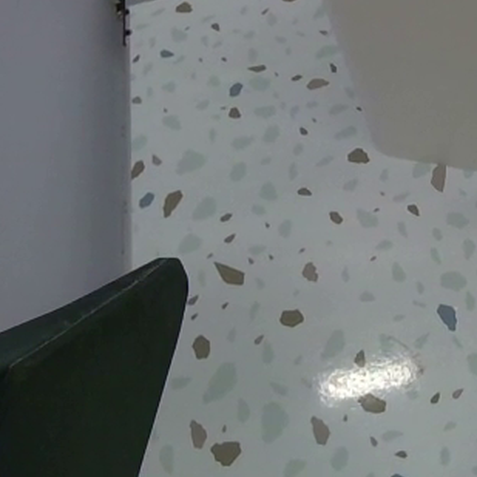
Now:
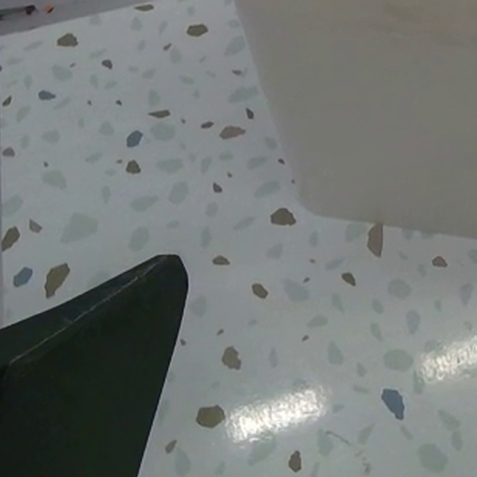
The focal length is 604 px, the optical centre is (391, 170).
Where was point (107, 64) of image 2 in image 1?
[215, 26]
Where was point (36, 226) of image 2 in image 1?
[157, 160]
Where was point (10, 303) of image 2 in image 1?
[136, 219]
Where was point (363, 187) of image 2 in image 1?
[424, 126]
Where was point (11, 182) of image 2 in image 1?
[138, 125]
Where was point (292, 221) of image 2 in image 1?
[366, 160]
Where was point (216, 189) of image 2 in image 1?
[303, 131]
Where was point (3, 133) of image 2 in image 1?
[133, 85]
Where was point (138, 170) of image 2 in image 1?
[238, 115]
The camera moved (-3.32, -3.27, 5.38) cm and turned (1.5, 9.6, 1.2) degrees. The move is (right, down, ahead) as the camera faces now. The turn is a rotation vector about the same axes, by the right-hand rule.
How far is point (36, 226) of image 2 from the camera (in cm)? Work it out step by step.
Match in image 1: (157, 160)
Lens distortion: small
Without the rotation = (157, 160) rotated by (-1.5, -9.6, -1.2) degrees = (31, 182)
Disparity in y = 182 - 226 = -44 px
Pixels from centre = 182 - 170 = 12 px
Depth = (focal length · move down - pixels from centre · move ahead) / disparity = (604 · (-3.27) - 12 · 5.38) / (-44) = (-1975.08 - 64.56) / (-44) = -2039.64 / (-44) = 46.4 cm
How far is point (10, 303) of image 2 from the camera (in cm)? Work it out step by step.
Match in image 1: (136, 219)
Lens distortion: too large to triangulate
Estimated depth ≈ 43.4 cm
